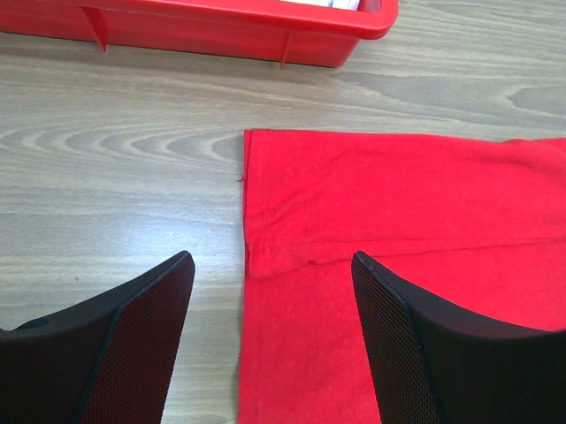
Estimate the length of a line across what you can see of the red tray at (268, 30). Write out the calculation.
Actual size ≈ 27.9 cm
Edge pixels: (28, 33), (385, 33)
Size in pixels = 385 - 28 = 357 px
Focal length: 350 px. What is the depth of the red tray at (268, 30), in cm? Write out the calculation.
Distance from the camera = focal length · actual size / size in pixels = 350 · 27.9 / 357 = 27.4 cm
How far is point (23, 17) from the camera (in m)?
0.253
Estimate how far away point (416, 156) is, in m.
0.313
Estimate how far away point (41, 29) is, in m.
0.268
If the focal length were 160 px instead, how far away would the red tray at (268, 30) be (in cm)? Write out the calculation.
Distance from the camera = focal length · actual size / size in pixels = 160 · 27.9 / 357 = 12.5 cm
